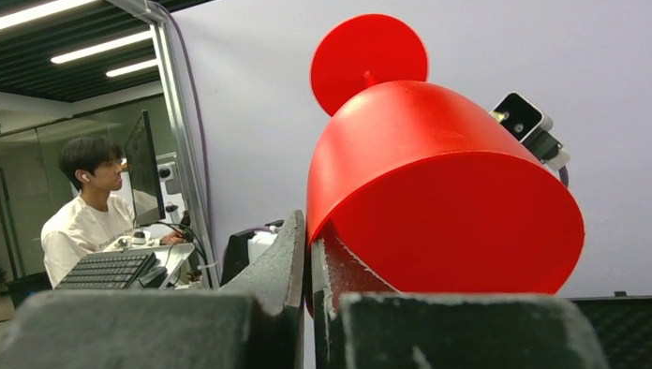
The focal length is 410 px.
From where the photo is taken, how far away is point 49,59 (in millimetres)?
3665

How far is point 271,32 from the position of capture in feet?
2.807

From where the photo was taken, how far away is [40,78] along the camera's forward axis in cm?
404.1

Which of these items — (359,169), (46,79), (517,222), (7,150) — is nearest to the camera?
(359,169)

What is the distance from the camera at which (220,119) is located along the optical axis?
2.913 ft

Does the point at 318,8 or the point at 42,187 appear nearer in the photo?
the point at 318,8

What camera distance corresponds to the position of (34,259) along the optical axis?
4594 mm

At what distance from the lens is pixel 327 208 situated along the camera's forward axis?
0.372ft

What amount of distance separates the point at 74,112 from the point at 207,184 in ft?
15.500

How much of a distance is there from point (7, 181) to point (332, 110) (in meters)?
5.755

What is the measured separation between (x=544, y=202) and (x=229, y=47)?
0.848 metres

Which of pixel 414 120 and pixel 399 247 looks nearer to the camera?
pixel 414 120

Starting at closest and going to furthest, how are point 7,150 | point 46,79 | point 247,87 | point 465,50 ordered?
1. point 465,50
2. point 247,87
3. point 46,79
4. point 7,150

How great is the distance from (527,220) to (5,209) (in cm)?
589.4

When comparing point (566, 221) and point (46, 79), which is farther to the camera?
point (46, 79)

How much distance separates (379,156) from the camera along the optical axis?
113mm

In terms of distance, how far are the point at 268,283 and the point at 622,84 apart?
919mm

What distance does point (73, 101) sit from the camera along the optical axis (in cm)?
474.2

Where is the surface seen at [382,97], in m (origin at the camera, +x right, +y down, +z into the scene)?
(0.020, -0.031, 0.144)

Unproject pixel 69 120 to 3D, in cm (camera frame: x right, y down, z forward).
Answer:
(-305.2, -76.4, 468.0)

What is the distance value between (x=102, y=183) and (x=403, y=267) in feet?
5.839

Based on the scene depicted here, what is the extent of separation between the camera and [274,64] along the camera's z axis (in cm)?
86.0

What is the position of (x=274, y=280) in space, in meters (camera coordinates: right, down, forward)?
(-0.011, 0.020, 0.084)
